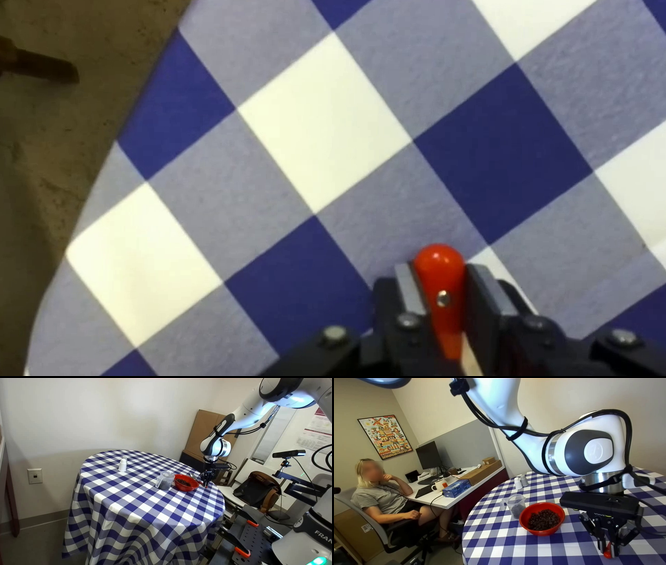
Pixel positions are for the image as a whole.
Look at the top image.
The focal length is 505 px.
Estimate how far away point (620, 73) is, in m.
0.16
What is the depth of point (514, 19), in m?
0.16
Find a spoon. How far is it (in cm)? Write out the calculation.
Location: (439, 271)
Edge pixels: (432, 244), (461, 335)
Apparent size = √((461 - 432)² + (335 - 244)²) = 96 px
Physical size ≈ 3.1 cm
Distance = focal length × physical size / apparent size = 505 × 3.1 / 96 = 16.3 cm
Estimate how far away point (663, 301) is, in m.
0.16
